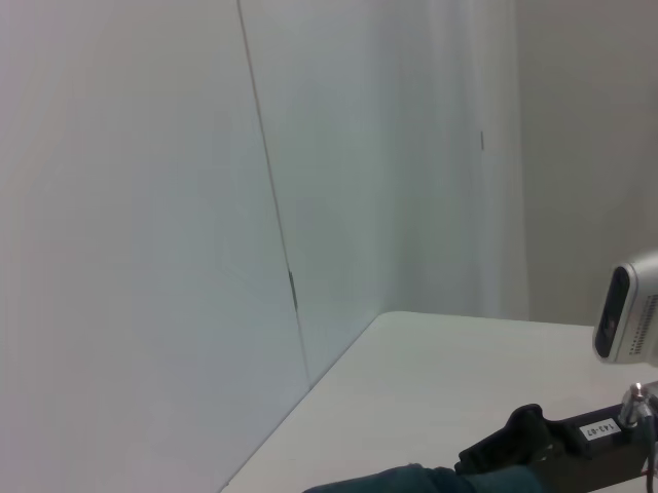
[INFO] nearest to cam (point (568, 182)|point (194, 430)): point (194, 430)
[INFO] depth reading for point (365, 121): 81 cm
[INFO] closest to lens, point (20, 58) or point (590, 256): point (20, 58)
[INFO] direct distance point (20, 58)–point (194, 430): 33 cm
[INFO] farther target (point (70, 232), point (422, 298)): point (422, 298)
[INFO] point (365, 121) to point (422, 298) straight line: 34 cm
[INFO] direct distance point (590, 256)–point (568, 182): 20 cm
